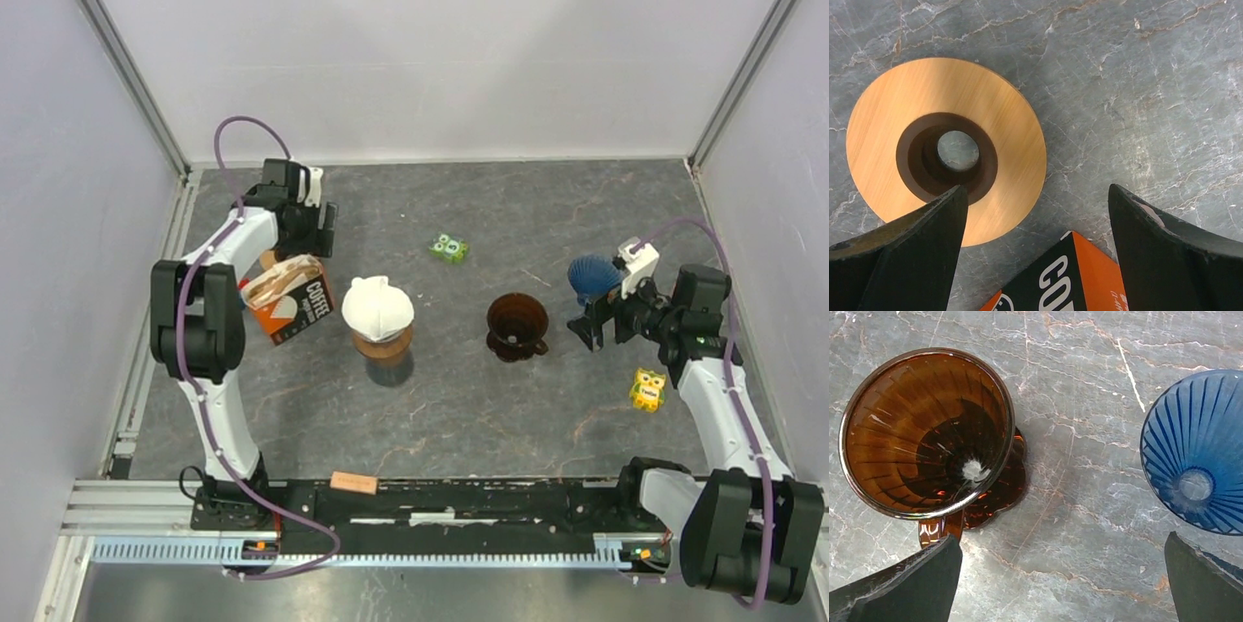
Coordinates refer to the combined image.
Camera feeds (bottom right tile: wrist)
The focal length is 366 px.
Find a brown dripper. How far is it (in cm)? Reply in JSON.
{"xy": [927, 433], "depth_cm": 25.9}
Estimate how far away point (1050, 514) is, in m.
0.277
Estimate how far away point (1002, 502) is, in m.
0.265
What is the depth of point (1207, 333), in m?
0.297
